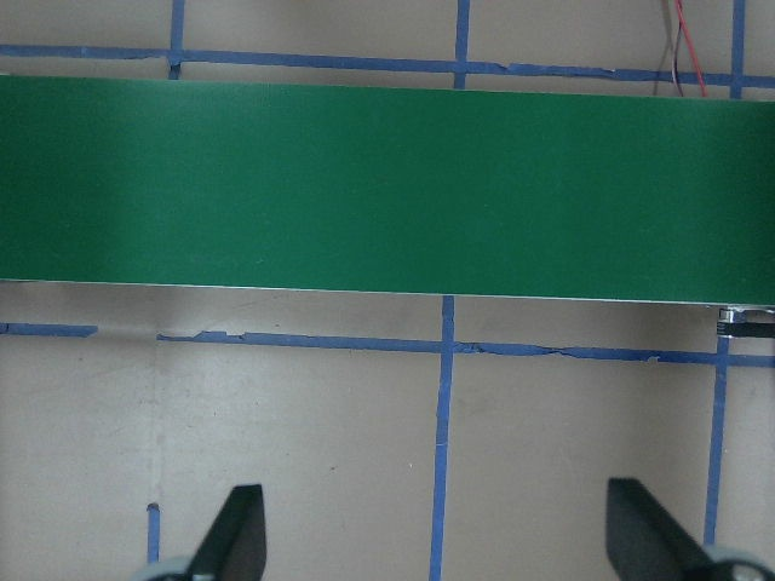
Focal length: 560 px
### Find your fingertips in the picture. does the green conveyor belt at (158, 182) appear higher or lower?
higher

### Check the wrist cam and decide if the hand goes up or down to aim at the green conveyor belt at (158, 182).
up

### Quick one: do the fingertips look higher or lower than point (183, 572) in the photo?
higher

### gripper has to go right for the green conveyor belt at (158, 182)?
no

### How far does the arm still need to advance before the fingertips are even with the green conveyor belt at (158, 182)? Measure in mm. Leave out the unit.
266

